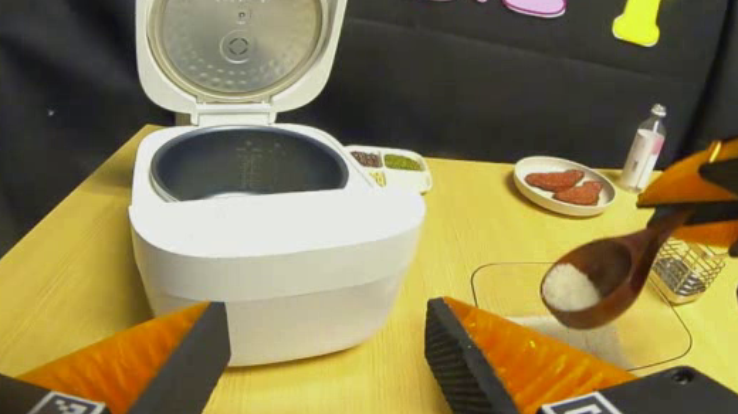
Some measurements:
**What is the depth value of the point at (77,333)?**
It's about 0.356 m away.

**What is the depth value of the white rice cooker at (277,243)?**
It's about 0.290 m away.

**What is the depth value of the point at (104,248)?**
It's about 0.477 m away.

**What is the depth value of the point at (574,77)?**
It's about 0.858 m away.

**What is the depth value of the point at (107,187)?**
It's about 0.596 m away.

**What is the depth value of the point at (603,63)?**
It's about 0.846 m away.

